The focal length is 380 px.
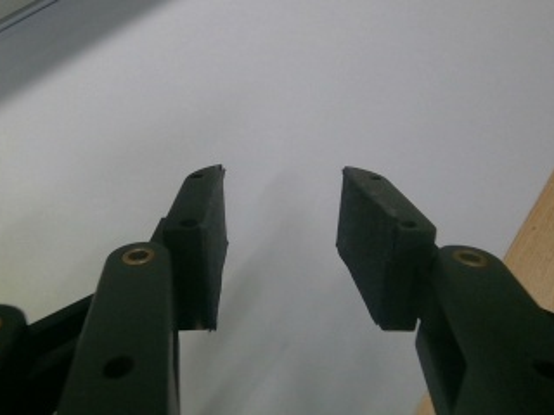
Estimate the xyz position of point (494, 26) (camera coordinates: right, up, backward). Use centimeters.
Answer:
(12.3, 10.3, -21.8)

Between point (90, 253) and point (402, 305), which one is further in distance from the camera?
point (90, 253)

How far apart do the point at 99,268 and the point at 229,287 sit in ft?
0.158

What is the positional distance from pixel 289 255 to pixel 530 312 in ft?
0.292

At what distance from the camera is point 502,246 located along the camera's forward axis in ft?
0.505

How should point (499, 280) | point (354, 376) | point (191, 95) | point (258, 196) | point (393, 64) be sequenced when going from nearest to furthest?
point (499, 280), point (354, 376), point (258, 196), point (191, 95), point (393, 64)

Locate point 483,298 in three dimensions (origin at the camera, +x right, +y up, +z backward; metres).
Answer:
(0.035, -0.016, -0.066)

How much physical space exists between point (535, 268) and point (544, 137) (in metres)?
0.068

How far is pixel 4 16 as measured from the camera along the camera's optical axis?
177mm

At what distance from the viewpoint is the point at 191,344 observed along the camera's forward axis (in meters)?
0.125

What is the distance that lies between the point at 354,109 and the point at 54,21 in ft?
0.531

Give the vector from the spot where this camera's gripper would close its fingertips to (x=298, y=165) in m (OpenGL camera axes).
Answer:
(0.005, 0.020, -0.051)

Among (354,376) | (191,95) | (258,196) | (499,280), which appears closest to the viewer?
(499,280)

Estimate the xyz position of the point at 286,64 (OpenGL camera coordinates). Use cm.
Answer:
(0.4, 7.2, -19.0)

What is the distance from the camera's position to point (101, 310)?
0.197 ft

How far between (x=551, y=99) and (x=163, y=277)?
0.695ft

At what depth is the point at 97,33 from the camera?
0.189 m

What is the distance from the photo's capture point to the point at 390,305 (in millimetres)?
85

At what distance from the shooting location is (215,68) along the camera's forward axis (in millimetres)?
185

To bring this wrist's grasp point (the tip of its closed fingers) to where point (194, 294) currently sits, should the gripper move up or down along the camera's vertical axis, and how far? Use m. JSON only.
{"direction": "down", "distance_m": 0.018}

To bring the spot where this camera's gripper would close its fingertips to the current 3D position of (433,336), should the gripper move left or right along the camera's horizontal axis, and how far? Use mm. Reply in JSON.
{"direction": "right", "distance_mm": 25}

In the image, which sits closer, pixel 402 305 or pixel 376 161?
pixel 402 305

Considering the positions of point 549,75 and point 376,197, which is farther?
point 549,75

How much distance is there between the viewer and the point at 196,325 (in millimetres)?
87

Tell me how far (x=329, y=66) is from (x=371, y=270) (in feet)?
0.438

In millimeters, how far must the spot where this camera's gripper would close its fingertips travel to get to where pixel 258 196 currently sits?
45

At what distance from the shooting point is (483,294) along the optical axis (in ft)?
0.220
